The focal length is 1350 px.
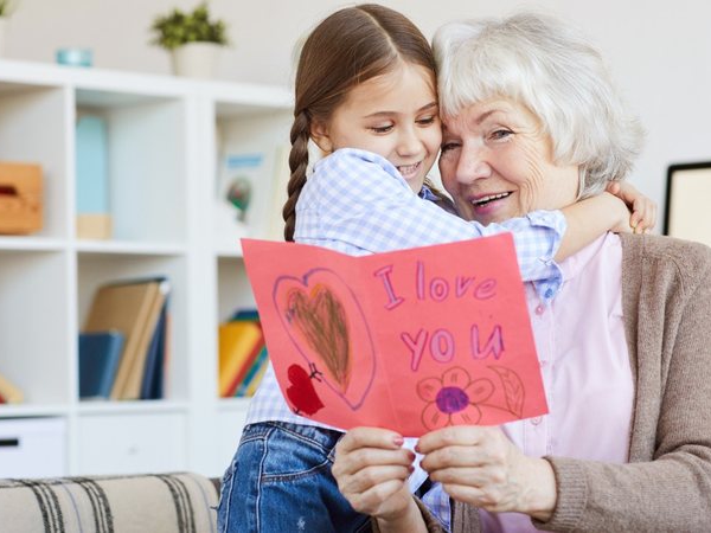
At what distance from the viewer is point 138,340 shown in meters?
3.81

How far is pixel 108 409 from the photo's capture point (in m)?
3.69

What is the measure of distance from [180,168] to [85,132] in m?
0.34

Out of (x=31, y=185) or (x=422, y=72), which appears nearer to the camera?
(x=422, y=72)

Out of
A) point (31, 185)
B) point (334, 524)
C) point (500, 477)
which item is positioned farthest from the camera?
point (31, 185)

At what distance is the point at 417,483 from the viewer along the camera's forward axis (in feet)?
5.17

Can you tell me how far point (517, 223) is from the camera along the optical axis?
60.7 inches

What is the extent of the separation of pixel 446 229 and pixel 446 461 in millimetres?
333

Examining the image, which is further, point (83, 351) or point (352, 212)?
point (83, 351)

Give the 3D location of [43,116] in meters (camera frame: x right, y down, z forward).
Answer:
(-0.86, -0.41, 3.72)

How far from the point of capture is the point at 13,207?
11.8 ft

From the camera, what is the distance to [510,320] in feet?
3.92

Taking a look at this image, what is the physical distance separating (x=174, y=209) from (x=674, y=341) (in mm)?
2541

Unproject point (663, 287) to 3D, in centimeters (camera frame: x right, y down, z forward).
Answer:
(35, 2, 152)

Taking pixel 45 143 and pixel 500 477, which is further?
pixel 45 143

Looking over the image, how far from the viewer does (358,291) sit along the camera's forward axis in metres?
1.23

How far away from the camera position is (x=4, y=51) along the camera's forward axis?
4.64 meters

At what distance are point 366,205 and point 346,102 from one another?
194 millimetres

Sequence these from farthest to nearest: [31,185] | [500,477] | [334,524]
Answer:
1. [31,185]
2. [334,524]
3. [500,477]

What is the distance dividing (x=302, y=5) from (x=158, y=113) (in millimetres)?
578

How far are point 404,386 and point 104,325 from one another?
9.15ft

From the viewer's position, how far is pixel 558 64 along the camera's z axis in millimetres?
1612

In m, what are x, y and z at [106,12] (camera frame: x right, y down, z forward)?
(-0.84, -0.85, 4.55)
